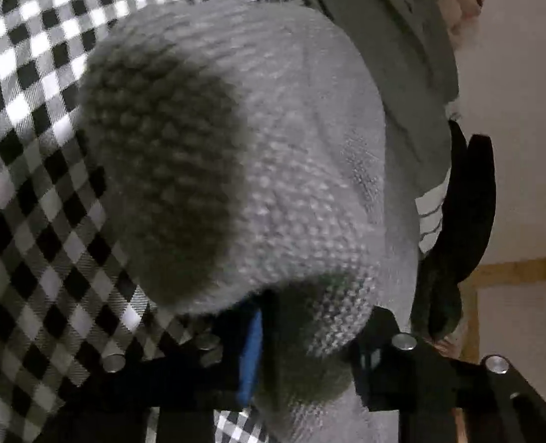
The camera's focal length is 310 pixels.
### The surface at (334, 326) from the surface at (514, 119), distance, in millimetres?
1285mm

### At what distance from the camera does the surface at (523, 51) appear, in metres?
0.706m

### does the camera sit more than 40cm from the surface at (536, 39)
yes

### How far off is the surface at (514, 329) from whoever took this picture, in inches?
42.5in

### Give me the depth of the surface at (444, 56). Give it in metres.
0.608m

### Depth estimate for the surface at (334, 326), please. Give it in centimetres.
8.2cm

